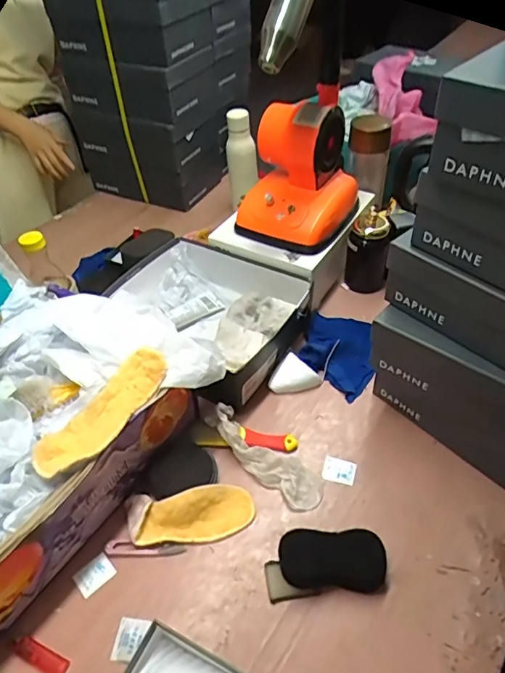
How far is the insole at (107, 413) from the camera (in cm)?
62.3
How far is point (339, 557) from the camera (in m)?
0.601
